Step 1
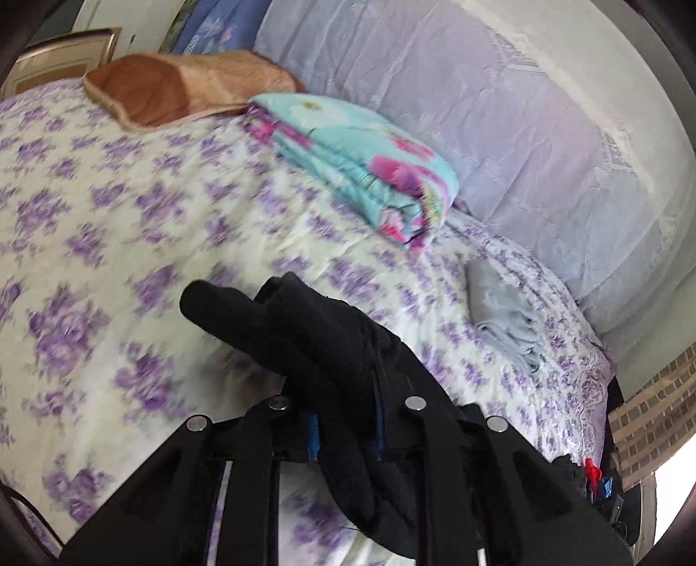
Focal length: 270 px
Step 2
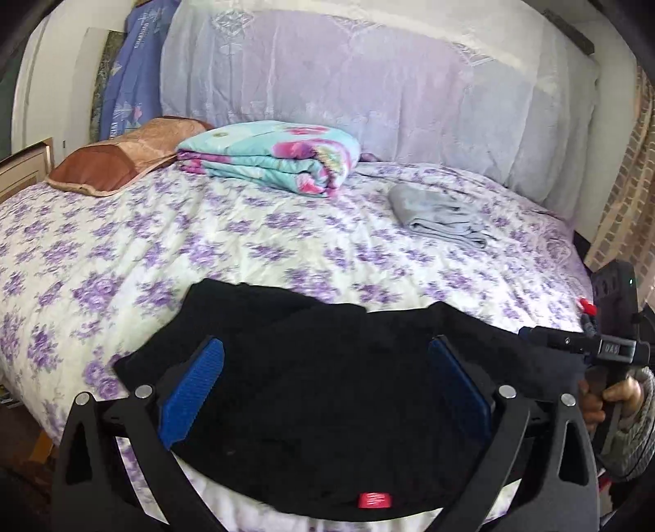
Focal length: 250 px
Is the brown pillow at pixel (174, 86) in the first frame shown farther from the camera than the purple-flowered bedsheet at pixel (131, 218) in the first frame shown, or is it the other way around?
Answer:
The more distant is the brown pillow.
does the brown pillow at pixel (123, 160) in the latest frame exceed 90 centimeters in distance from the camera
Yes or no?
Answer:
no
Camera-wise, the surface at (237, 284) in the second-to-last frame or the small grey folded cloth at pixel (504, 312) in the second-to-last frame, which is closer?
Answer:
Pretty sure it's the surface at (237, 284) in the second-to-last frame.
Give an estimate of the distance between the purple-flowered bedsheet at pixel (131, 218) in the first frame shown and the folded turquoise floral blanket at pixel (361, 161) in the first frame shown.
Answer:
Looks like 35.8 centimeters.
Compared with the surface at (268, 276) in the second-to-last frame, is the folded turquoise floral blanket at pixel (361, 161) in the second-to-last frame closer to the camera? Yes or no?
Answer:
no
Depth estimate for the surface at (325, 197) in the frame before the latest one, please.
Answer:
Roughly 42.1 centimeters from the viewpoint.
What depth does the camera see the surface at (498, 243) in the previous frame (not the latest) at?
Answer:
The depth is 68.4 centimeters.
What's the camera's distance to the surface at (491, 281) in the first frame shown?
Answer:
52.2 centimeters from the camera.
